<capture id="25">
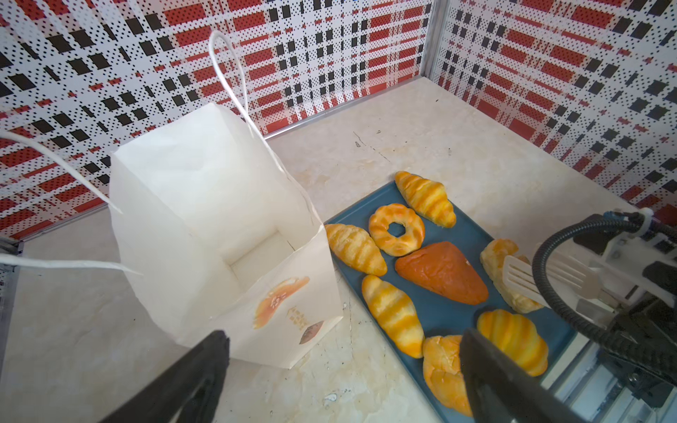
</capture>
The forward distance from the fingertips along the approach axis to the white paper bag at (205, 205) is 0.245 metres.
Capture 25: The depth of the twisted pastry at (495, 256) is 0.397 metres.
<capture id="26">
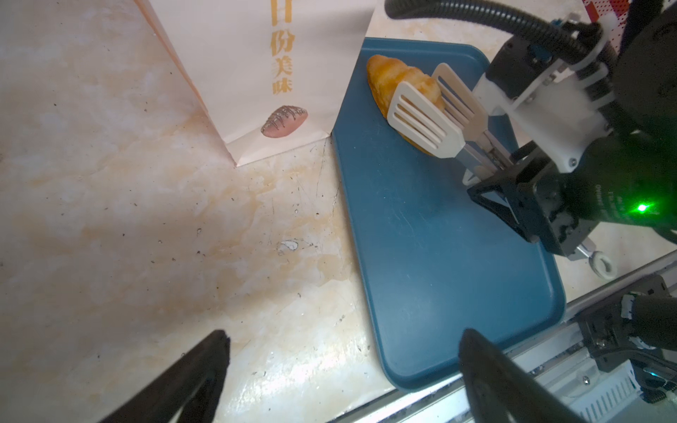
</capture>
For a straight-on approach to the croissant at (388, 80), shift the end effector 0.051 metres to the right and 0.088 metres up.
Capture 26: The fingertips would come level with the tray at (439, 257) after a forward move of 0.162 metres.
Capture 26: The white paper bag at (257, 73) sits 0.152 metres from the gripper's fingertips.
